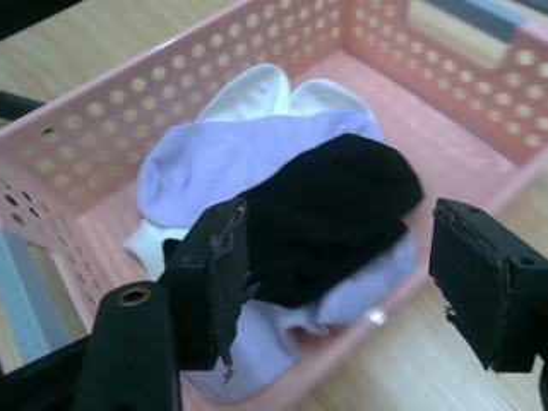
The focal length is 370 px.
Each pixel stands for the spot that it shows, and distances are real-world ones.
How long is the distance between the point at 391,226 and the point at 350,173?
0.148 feet

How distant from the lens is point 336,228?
20.7 cm

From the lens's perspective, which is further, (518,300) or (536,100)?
(536,100)

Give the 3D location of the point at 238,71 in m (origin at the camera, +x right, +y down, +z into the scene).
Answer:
(-0.026, -0.101, 0.283)

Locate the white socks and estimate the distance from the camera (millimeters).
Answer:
[261,95], 295 millimeters

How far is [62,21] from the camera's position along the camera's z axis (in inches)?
16.80

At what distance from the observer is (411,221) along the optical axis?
0.780ft

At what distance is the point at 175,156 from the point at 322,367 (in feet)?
0.65

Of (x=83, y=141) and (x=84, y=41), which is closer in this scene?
(x=83, y=141)

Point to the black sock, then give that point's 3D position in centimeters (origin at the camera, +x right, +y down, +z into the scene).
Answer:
(331, 213), at (3.5, 0.5, 22.3)

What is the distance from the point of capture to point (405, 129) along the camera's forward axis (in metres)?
0.28

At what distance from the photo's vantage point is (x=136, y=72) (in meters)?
0.24

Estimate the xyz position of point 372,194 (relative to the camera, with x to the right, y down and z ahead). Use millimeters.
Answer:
(62, -7, 227)

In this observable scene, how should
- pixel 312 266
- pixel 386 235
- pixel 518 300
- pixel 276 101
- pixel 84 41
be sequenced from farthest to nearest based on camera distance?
pixel 84 41 → pixel 276 101 → pixel 386 235 → pixel 312 266 → pixel 518 300

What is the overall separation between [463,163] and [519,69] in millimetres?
68

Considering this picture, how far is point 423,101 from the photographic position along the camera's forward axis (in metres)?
0.28

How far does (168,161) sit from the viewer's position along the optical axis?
0.28 meters

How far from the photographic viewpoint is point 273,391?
7.98 inches

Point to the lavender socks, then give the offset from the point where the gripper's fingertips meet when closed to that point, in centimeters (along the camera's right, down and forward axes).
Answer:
(204, 163), offset (-6.9, -3.7, 16.4)

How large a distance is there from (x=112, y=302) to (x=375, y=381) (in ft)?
0.57
